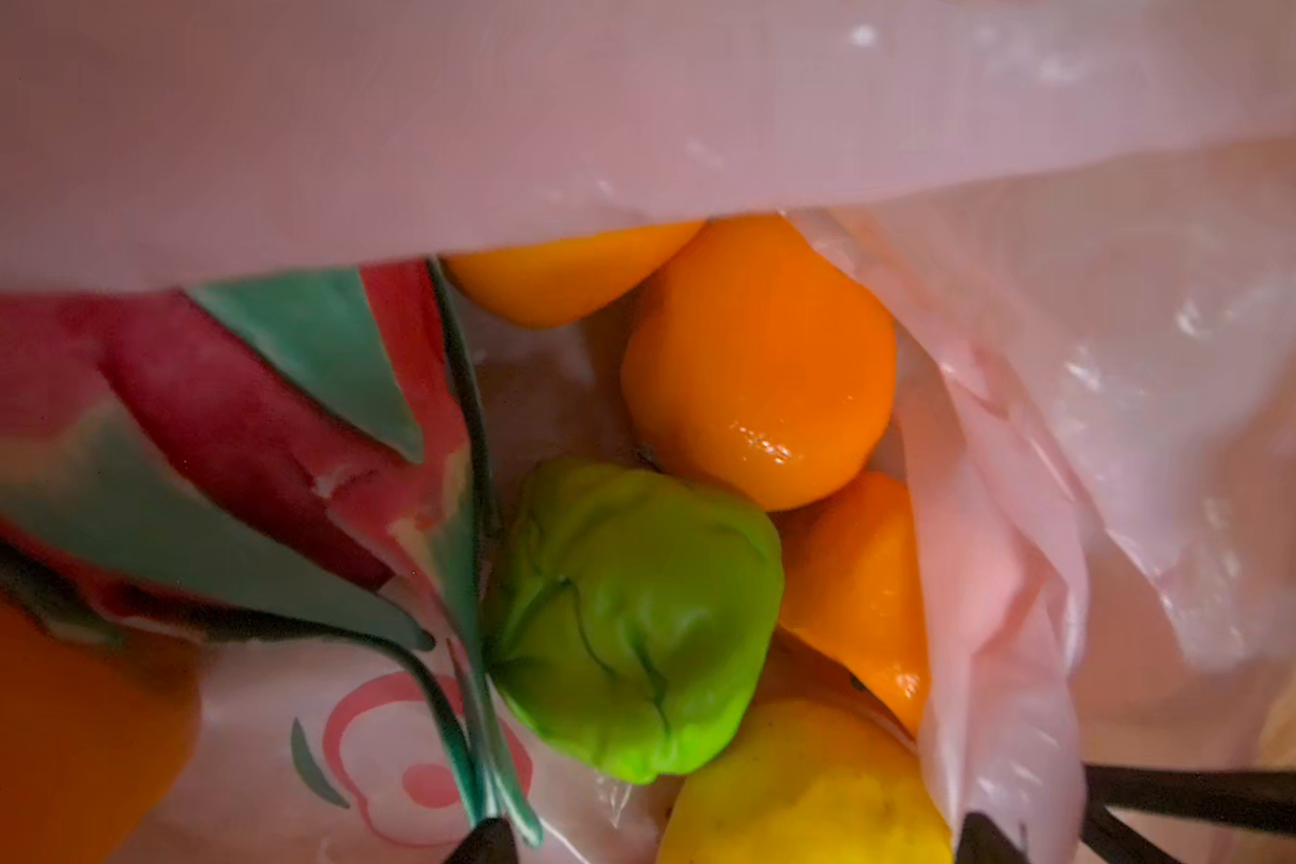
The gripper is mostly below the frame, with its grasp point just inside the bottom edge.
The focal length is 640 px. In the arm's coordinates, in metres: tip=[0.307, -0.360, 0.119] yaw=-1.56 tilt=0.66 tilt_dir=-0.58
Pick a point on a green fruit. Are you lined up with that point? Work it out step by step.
Green fruit: pixel (636, 587)
Going straight down, the gripper lands at: (647, 764)
Error right in the picture ~ -0.004 m
Error up in the picture ~ 0.034 m
Picture right, in the arm's axes = (cos(yaw), sin(yaw)) = (cos(-1.56), sin(-1.56)) = (0.011, -1.000)
Picture up, in the arm's axes = (-sin(yaw), cos(yaw)) = (1.000, 0.011)
Move = error right * picture right + error up * picture up = -0.004 * (0.011, -1.000) + 0.034 * (1.000, 0.011) = (0.034, 0.004) m
Target = tip + move = (0.307, -0.360) + (0.034, 0.004) = (0.341, -0.356) m
Length of the move = sqrt(0.034**2 + 0.004**2) = 0.034 m
Lined up (within 0.02 m)? 0.034 >= 0.02, so no
